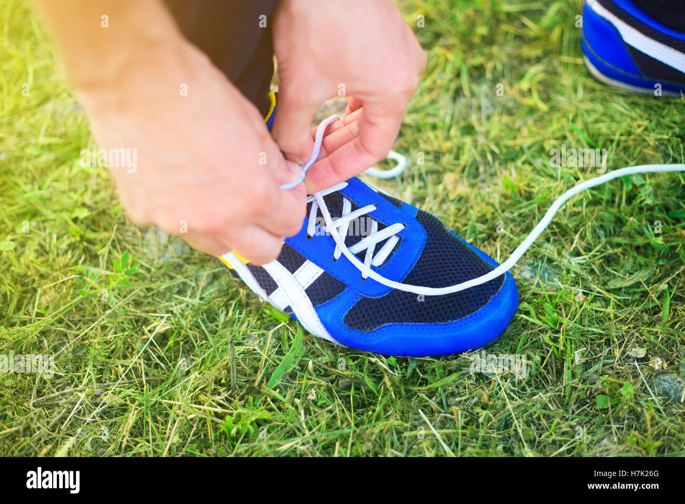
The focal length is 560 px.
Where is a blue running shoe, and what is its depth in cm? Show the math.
Position in the image: (392, 258)
Opposite edges: (225, 253), (515, 309)
Size in pixels = sqrt((515 - 225)**2 + (309 - 253)**2) = 295 px
Actual size ~ 17.5 cm
Depth = focal length * actual size / size in pixels = 560 * 17.5 / 295 = 33.2 cm
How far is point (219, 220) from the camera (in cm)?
22.9
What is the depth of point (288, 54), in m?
0.25
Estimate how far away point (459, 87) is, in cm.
47.0
